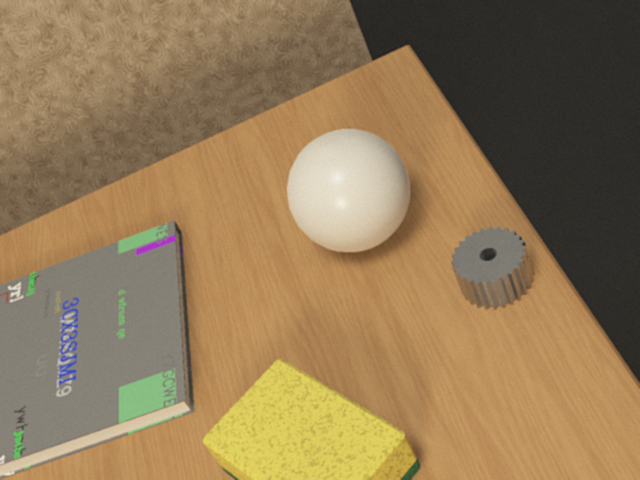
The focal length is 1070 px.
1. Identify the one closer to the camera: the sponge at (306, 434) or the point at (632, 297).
sponge at (306, 434)
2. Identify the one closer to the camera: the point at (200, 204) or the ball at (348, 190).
ball at (348, 190)
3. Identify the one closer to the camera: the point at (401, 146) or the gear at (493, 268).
gear at (493, 268)
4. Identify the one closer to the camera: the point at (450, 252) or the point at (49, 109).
point at (450, 252)
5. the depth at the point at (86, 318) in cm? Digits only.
61.6
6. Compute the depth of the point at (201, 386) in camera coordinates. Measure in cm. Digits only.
56.5
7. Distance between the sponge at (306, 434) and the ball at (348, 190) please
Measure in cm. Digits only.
13.2
